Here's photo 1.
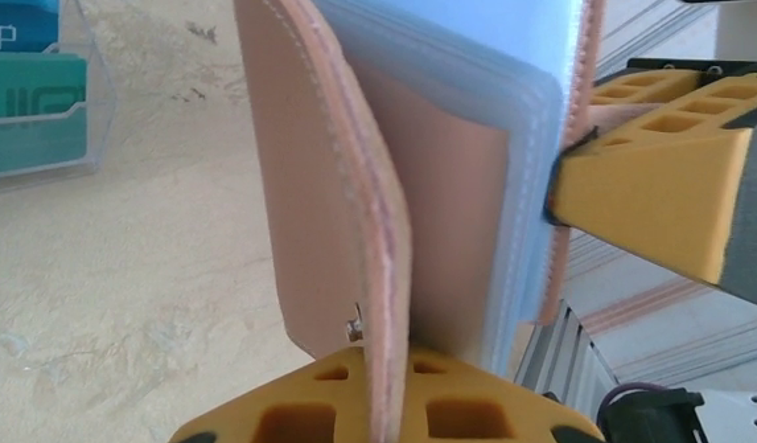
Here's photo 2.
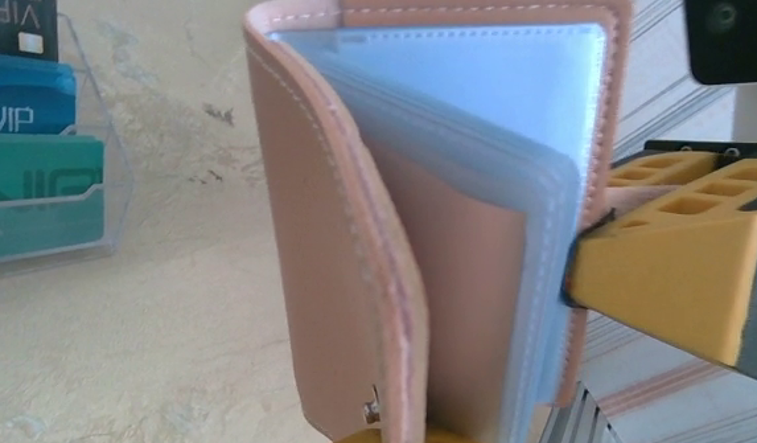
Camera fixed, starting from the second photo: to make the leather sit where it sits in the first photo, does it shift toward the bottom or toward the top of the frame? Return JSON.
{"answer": "toward the top"}
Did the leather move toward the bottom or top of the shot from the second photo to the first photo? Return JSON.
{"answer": "top"}
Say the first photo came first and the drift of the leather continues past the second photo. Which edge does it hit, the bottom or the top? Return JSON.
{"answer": "the bottom"}
